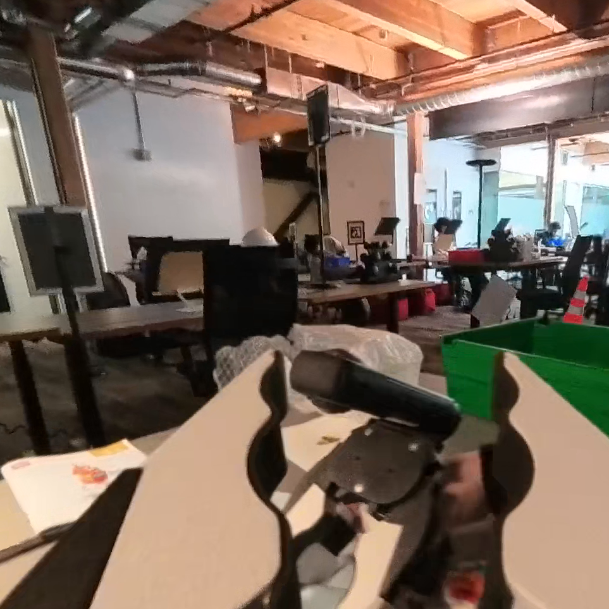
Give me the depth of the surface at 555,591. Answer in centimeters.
Somewhere near 5.8 centimeters.
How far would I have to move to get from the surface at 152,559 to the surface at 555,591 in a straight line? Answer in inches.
Somewhere around 2.3 inches.
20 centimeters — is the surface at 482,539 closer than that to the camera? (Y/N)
N
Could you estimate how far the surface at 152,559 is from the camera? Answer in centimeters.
Close to 7.3 centimeters.
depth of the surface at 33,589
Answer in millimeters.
That's 71 millimeters.
